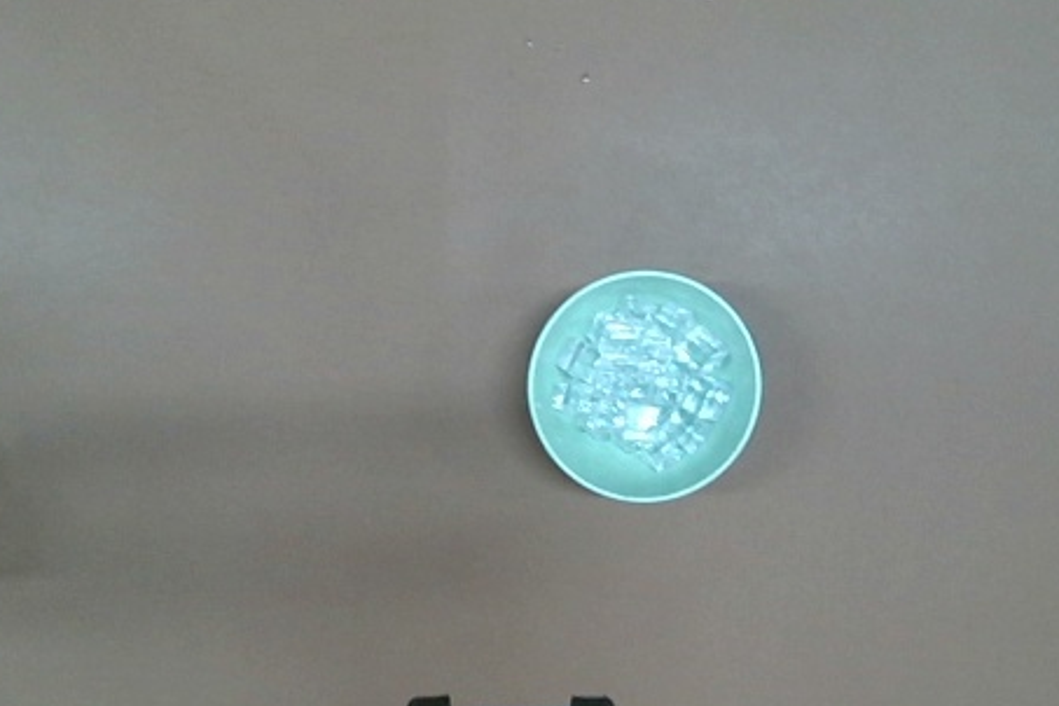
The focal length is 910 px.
- Teleop here, how wide is the bowl so I can set the jaws? Round it.
- The bowl measures 14 centimeters across.
